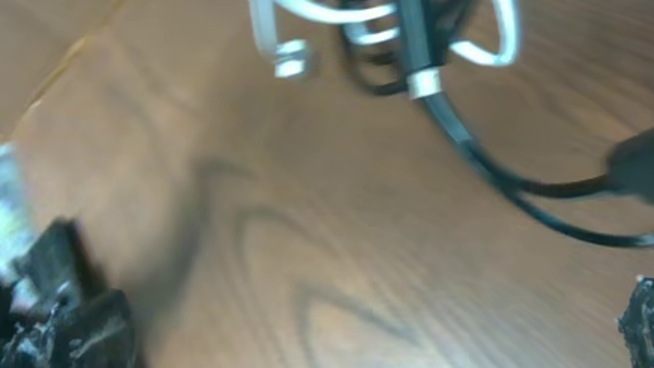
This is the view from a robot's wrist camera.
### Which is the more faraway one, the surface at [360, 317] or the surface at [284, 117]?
the surface at [284, 117]

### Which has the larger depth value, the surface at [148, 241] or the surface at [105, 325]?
the surface at [148, 241]

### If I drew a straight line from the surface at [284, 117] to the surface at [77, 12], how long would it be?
22 inches

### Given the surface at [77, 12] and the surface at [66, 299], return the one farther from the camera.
the surface at [77, 12]

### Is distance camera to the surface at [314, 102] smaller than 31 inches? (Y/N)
Y

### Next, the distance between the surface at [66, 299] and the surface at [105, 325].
19 inches

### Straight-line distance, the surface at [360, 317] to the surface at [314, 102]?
8 inches

